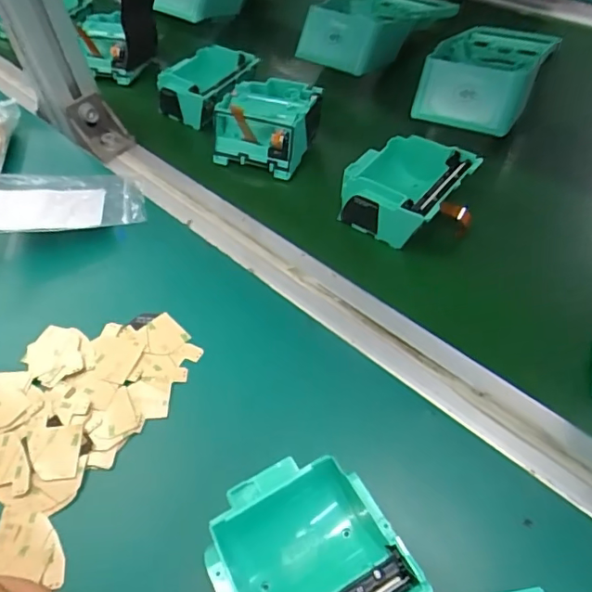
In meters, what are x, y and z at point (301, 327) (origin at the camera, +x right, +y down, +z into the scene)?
(0.003, 0.019, 0.329)

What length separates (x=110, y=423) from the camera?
29.4 cm

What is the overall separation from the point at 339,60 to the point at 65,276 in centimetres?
32.5

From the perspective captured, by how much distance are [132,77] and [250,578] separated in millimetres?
490

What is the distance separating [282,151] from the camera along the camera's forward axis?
16.51 inches

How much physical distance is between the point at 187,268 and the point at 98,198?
0.335 ft

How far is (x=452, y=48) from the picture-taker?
0.473m

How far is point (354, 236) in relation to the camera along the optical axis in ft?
1.268

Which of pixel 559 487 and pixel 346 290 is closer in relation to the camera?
pixel 559 487

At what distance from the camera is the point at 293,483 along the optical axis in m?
0.238

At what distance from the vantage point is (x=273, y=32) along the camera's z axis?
616mm

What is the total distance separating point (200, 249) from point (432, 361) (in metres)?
0.177

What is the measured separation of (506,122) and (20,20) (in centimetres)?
37.8

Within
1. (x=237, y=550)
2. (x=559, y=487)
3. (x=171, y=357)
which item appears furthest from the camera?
(x=171, y=357)

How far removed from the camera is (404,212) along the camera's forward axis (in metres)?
0.341

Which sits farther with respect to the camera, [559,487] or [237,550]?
[559,487]

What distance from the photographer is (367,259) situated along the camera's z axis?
1.263 ft

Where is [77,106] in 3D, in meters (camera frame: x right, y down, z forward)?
(-0.186, -0.162, 0.452)

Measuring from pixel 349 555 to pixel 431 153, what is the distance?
0.897 feet

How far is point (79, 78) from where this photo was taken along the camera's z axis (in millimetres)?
443

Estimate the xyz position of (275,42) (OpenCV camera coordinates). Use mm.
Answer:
(-24, -295, 616)

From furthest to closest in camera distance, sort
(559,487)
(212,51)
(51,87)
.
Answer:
(212,51) > (51,87) > (559,487)

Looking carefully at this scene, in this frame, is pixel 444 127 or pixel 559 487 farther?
pixel 444 127
